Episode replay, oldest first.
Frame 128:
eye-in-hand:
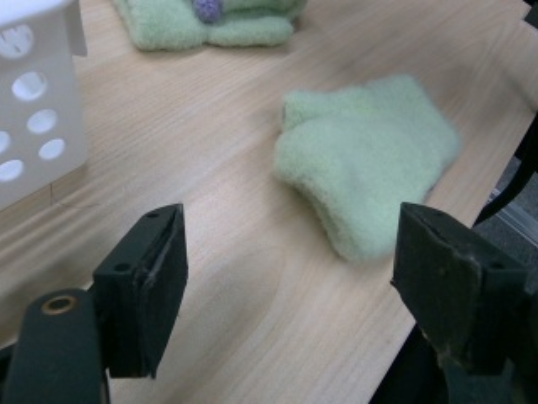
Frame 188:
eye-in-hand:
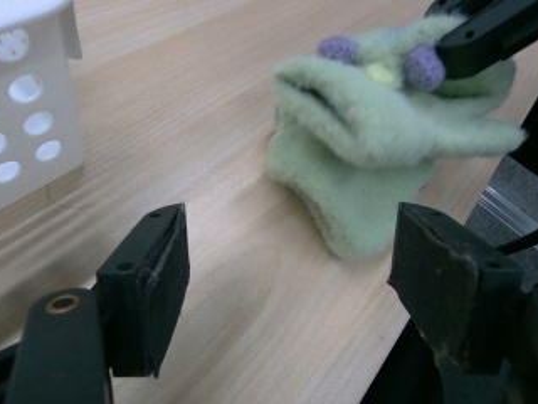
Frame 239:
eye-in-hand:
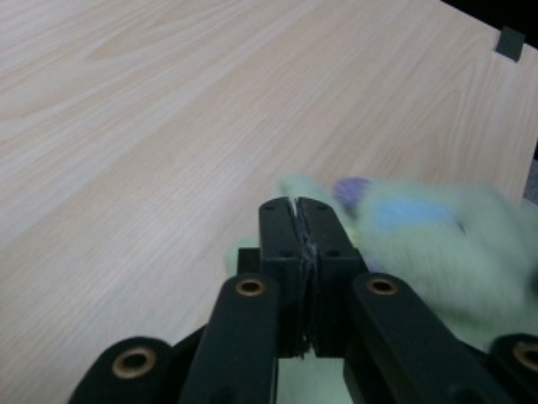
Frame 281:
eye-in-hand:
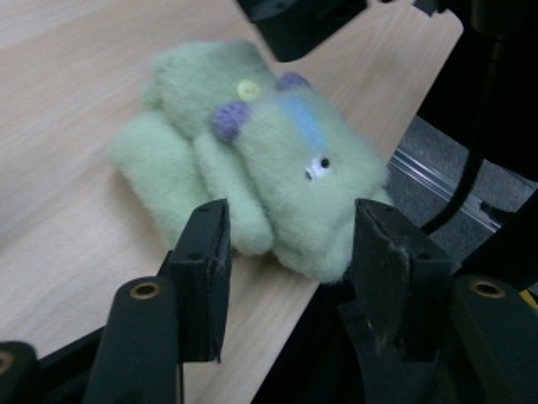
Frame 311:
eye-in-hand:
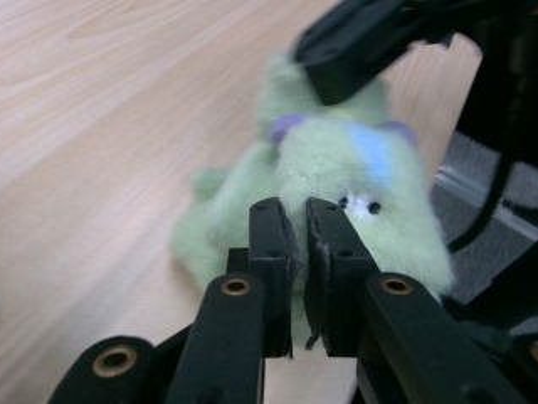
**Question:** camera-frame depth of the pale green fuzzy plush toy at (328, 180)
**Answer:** About 0.113 meters

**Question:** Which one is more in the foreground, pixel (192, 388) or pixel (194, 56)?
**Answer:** Pixel (192, 388)

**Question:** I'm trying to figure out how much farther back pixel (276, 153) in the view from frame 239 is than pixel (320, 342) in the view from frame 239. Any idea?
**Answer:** About 0.122 meters

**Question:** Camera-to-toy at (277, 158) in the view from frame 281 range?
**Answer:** About 0.134 meters

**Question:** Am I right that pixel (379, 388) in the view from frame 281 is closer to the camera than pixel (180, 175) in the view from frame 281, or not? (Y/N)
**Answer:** N

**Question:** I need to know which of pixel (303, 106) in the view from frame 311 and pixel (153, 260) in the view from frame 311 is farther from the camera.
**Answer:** Pixel (153, 260) in the view from frame 311

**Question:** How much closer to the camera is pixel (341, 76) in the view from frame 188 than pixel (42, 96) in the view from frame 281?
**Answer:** 0.040 meters

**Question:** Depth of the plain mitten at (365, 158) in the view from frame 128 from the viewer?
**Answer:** About 0.171 meters

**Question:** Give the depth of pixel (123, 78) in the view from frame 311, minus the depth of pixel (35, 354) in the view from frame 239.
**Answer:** 0.101 meters

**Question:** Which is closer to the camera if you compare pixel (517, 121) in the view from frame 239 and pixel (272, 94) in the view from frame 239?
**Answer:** Pixel (272, 94) in the view from frame 239

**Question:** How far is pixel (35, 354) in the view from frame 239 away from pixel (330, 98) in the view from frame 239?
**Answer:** About 0.203 meters

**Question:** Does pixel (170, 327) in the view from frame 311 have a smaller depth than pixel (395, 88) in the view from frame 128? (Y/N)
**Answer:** Y

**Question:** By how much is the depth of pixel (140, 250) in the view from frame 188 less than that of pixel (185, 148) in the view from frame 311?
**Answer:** 0.138 meters

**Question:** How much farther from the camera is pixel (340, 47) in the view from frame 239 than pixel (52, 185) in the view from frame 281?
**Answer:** 0.117 meters

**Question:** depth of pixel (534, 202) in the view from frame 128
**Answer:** About 1.232 meters

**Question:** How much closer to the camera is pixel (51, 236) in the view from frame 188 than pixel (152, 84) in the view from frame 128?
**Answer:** 0.046 meters

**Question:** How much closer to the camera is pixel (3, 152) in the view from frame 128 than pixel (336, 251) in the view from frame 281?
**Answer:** 0.029 meters

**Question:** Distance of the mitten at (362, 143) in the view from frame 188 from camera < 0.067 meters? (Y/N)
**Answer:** N

